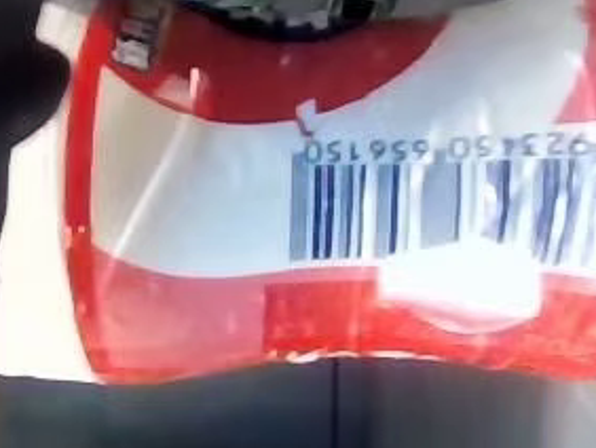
The spot at [252, 32] lies at roughly 9.4 cm from the camera.
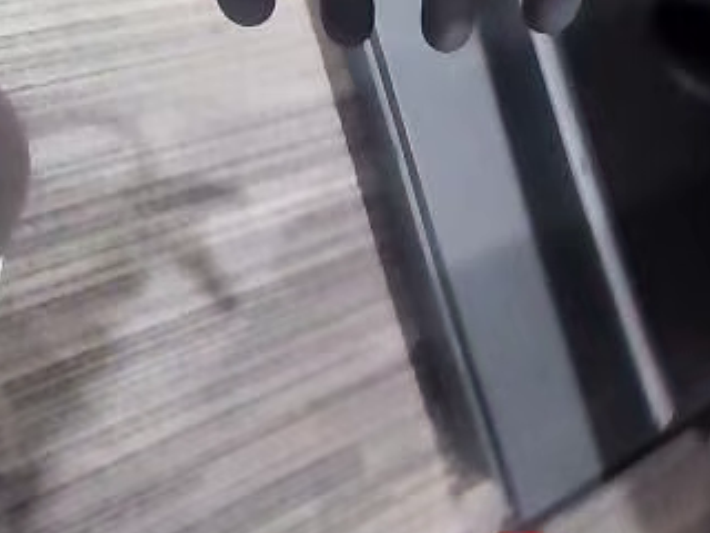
The spot at [338, 149] lies at roughly 65.1 cm from the camera.
